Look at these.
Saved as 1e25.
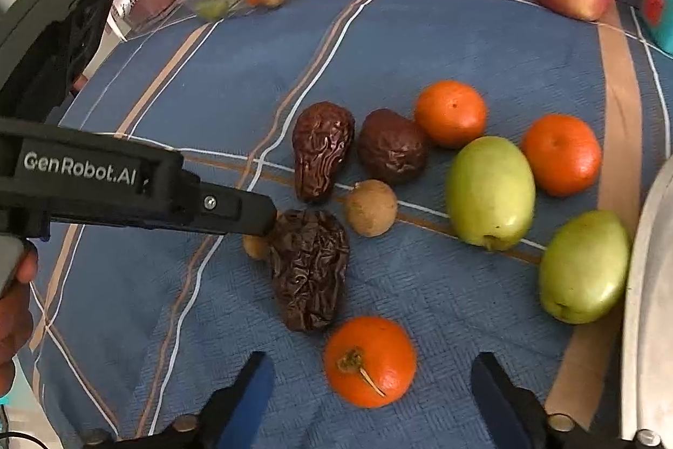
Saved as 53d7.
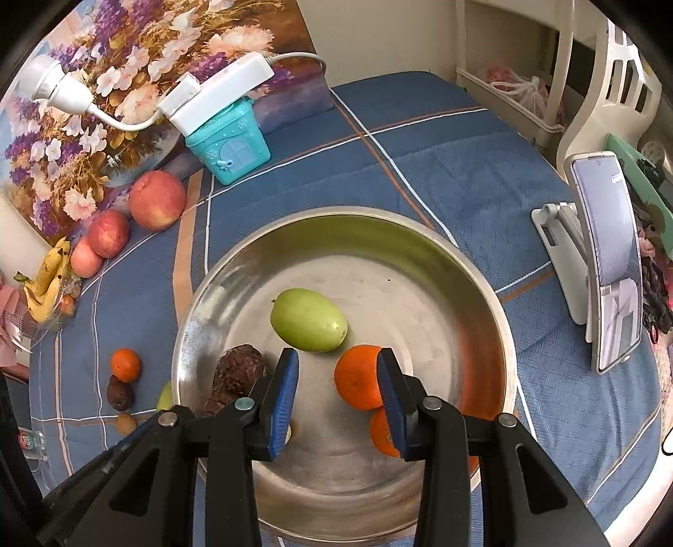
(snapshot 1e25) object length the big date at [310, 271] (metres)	0.053
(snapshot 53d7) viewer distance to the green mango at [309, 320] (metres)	0.151
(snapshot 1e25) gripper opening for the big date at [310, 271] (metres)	0.033
